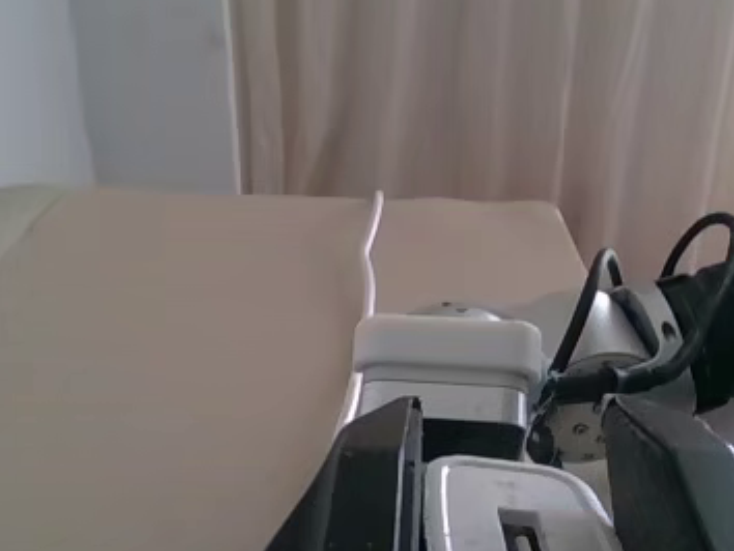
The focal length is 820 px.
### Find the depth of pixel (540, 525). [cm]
8.4

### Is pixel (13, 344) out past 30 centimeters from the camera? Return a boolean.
true

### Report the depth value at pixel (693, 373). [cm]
29.1

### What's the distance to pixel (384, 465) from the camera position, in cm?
8.0

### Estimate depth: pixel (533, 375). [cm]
18.7

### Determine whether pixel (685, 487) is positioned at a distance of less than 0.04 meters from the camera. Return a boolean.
false

